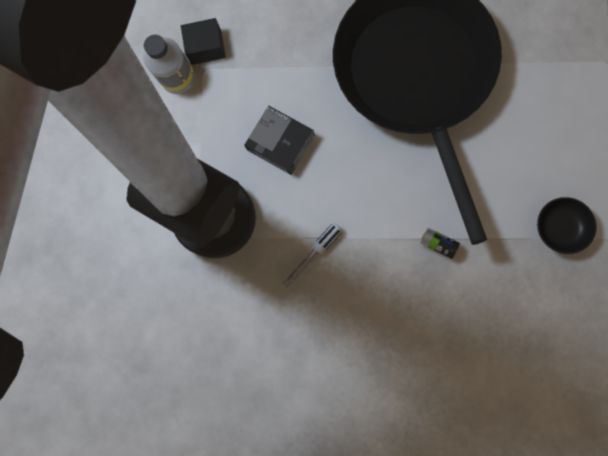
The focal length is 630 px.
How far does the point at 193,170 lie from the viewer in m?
0.651

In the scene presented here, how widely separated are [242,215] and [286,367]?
0.738 ft

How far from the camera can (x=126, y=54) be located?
431mm

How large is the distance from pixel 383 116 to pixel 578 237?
325mm

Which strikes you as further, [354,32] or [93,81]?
[354,32]

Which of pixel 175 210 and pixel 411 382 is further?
pixel 411 382

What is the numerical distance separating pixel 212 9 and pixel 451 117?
16.04 inches

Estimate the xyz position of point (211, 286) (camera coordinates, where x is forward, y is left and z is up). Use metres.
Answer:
(0.926, 0.135, -0.085)

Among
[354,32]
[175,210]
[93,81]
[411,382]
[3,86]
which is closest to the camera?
[3,86]

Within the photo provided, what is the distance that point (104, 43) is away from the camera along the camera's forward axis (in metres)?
0.364

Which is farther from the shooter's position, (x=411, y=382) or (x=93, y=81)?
(x=411, y=382)

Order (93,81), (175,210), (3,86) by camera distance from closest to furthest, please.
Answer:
(3,86) → (93,81) → (175,210)

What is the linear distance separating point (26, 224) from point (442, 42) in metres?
0.686

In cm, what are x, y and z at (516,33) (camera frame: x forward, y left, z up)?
(94.6, -31.7, 29.0)

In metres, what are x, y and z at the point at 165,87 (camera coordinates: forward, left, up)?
(0.954, 0.208, 0.211)

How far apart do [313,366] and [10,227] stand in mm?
559

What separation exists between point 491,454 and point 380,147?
0.456m

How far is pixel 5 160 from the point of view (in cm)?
37.1

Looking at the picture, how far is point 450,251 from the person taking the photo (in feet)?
2.889

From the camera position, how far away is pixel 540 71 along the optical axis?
3.063 ft

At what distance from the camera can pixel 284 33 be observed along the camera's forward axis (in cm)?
97.5

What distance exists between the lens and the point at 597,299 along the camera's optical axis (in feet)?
2.890

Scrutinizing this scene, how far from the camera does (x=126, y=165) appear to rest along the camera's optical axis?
0.548 m
